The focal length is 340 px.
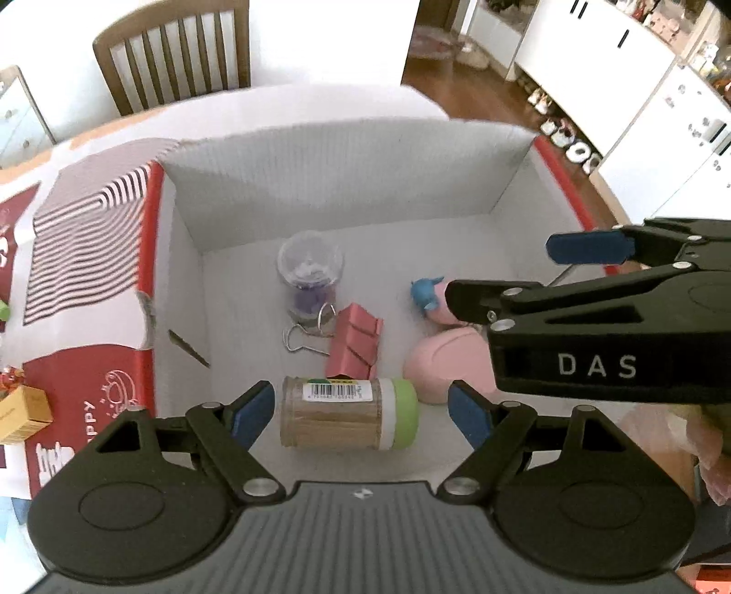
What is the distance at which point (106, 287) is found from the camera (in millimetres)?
242

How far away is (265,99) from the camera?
0.357 metres

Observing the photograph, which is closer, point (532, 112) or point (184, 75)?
point (184, 75)

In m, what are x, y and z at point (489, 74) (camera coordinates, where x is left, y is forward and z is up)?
(-0.923, 1.949, 1.675)

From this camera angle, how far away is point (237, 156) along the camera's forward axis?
19.3cm

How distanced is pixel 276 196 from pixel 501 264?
0.205m

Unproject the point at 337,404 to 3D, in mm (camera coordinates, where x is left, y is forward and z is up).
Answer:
(14, 189, -57)

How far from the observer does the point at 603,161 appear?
1417mm

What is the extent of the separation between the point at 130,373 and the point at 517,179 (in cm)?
35.7

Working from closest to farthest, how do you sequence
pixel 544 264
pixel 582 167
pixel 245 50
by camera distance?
pixel 544 264, pixel 245 50, pixel 582 167

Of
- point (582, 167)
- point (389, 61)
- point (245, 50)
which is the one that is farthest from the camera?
point (582, 167)

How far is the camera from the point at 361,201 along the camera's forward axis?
265 millimetres

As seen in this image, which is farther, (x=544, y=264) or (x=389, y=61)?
(x=389, y=61)

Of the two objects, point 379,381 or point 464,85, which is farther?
point 464,85

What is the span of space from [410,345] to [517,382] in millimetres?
172

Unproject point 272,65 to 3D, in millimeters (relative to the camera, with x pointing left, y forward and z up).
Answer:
(286, 876, 771)

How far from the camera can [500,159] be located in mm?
248

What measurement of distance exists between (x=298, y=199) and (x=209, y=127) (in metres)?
0.196

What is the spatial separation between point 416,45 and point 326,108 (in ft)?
7.507

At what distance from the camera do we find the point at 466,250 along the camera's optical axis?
0.298m

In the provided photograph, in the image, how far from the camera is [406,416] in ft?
0.630

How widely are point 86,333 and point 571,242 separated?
1.186 feet

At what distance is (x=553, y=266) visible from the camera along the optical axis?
240mm
